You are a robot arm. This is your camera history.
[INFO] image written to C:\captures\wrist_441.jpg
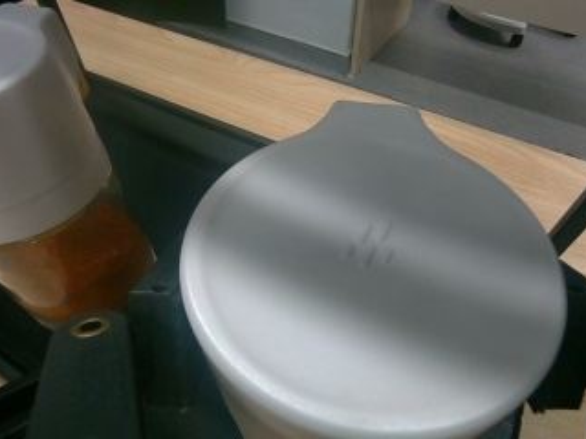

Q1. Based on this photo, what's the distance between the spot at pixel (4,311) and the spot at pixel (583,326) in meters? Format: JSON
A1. {"answer_m": 0.293}

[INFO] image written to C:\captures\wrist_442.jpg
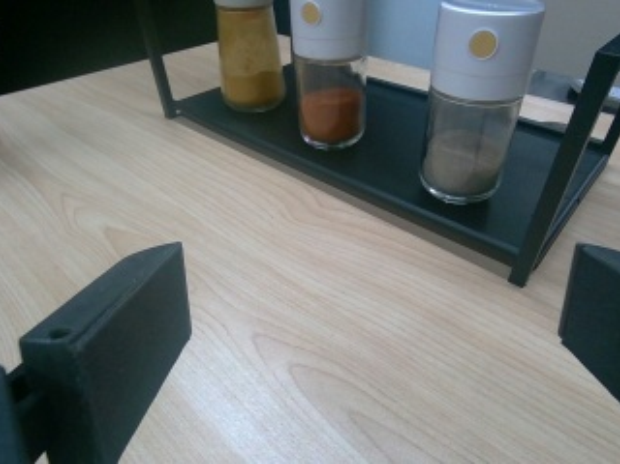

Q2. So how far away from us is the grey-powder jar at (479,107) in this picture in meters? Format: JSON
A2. {"answer_m": 0.260}

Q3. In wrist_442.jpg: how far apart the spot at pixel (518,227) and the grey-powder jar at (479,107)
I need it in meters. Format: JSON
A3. {"answer_m": 0.091}

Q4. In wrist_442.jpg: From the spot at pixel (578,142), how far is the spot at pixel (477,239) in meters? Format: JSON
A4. {"answer_m": 0.111}

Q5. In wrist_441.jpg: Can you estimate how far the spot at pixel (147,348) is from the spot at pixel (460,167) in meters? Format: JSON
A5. {"answer_m": 0.077}

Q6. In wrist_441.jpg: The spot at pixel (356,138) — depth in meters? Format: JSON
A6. {"answer_m": 0.096}

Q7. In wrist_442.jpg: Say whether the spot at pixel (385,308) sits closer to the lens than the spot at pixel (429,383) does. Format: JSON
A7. {"answer": false}

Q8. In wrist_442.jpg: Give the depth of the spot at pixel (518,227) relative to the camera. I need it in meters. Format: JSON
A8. {"answer_m": 0.291}

